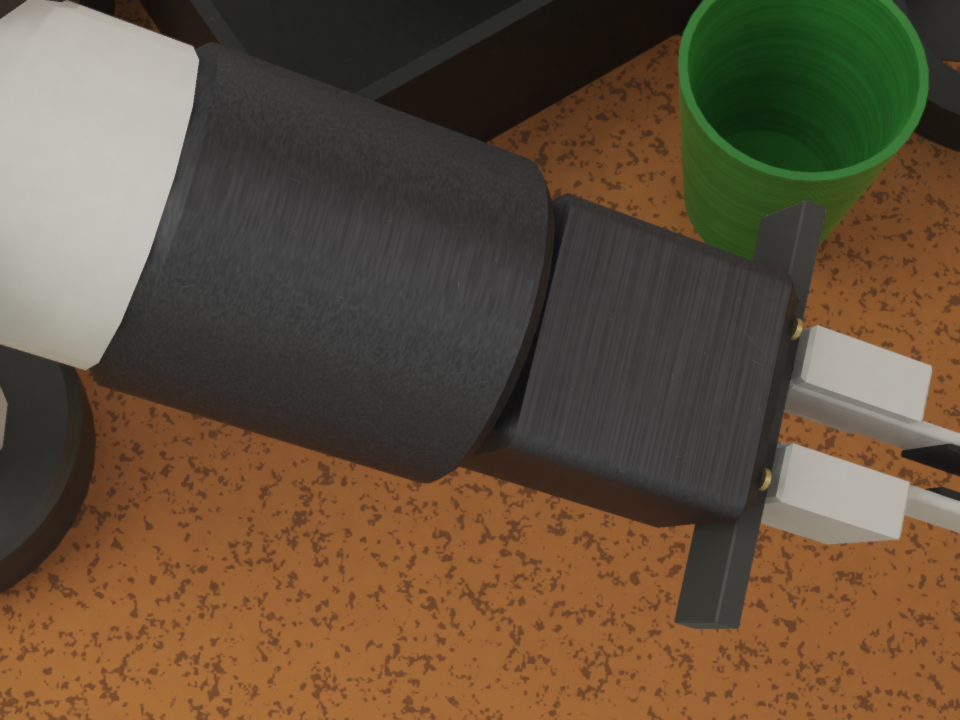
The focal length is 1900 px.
Please determine how far apart the cup at pixel (791, 108) and the spot at pixel (391, 93) are. Reply in plain English. Answer: Between the cup at pixel (791, 108) and the spot at pixel (391, 93), the distance is 15.7 cm.
What's the additional depth of the spot at pixel (855, 8) compared with the spot at pixel (840, 467)? Reply in plain English. Answer: The front-to-back separation from the spot at pixel (840, 467) back to the spot at pixel (855, 8) is 23.0 cm.
Camera-to-cup at pixel (791, 108) range? Reply in plain English. Answer: From the lens, the cup at pixel (791, 108) is about 70.0 cm away.
Which is at a greater distance from the camera, the spot at pixel (391, 93) or the spot at pixel (105, 215)? Reply in plain English. Answer: Measured from the camera, the farther of the spot at pixel (391, 93) and the spot at pixel (105, 215) is the spot at pixel (391, 93).
What's the z-distance of the spot at pixel (896, 111) from the camera? Reply in plain English. Answer: From the lens, the spot at pixel (896, 111) is about 64.2 cm away.
